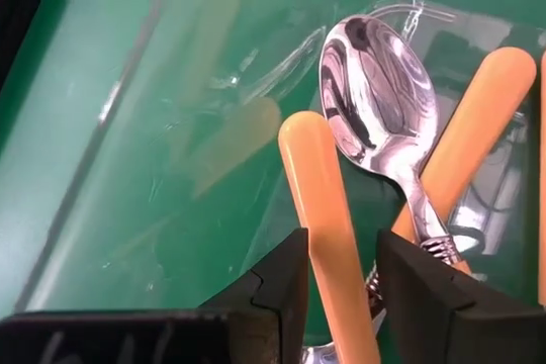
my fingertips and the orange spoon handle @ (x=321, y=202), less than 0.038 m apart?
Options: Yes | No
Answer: Yes
